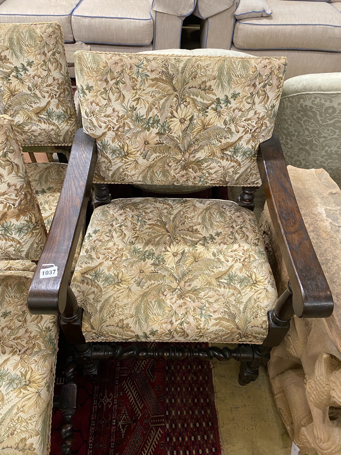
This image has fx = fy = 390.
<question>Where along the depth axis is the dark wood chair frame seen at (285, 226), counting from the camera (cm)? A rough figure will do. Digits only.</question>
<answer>89</answer>
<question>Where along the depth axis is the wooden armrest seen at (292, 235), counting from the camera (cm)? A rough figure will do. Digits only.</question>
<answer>87</answer>
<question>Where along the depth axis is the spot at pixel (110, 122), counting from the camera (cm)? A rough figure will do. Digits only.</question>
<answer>101</answer>
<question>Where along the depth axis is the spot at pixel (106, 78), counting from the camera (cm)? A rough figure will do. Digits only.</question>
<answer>96</answer>
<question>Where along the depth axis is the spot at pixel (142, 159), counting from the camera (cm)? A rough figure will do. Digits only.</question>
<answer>106</answer>
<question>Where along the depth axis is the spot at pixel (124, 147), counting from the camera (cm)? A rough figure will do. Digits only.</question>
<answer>104</answer>
